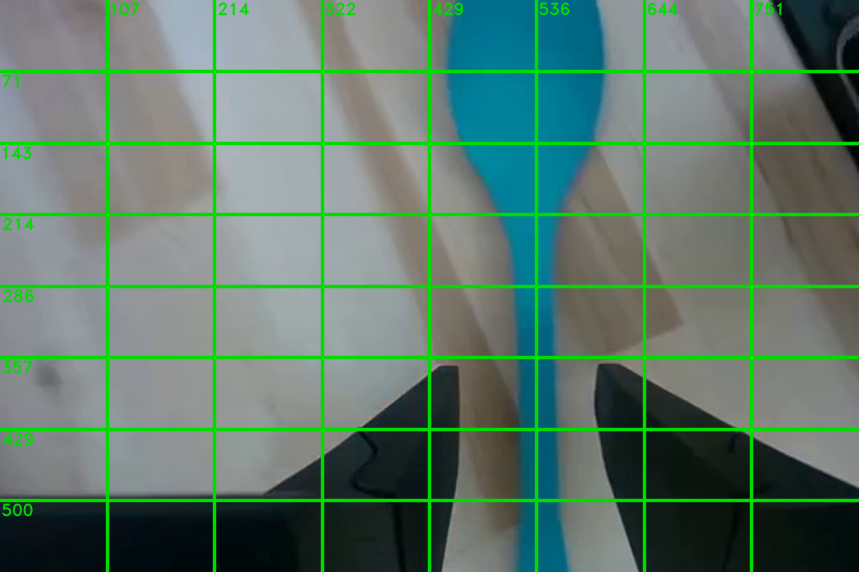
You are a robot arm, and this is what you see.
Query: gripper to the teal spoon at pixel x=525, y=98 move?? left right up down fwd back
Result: left by 0.002 m, up by 0.057 m and forward by 0.031 m
